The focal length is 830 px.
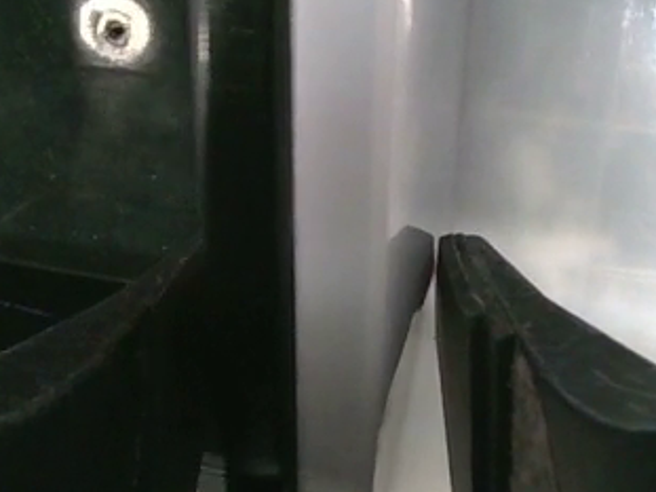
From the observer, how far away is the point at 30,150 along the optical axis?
0.194 metres

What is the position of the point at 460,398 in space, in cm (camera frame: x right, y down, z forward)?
(2.0, 2.3, 12.8)

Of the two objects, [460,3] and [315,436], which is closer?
[315,436]

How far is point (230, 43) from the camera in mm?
88

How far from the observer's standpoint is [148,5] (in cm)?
16.7

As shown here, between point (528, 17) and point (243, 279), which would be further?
point (528, 17)

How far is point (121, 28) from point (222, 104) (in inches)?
3.52

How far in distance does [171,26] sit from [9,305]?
8.3cm

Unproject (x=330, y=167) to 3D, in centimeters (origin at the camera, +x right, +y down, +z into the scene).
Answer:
(0.0, -0.9, 9.2)

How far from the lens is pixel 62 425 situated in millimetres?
73

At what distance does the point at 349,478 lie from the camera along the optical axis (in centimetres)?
11.2

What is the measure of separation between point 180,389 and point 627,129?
0.095 meters

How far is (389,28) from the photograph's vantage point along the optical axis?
3.24 inches

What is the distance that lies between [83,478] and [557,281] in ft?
0.402

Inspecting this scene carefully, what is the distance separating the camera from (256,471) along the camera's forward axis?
0.118 metres

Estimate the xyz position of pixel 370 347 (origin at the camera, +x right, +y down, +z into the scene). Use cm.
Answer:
(0.5, 1.2, 10.2)

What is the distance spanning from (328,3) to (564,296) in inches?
4.54

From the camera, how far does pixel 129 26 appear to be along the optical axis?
170mm

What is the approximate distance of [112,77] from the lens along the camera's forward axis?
0.584ft

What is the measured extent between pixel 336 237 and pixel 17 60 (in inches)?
4.61
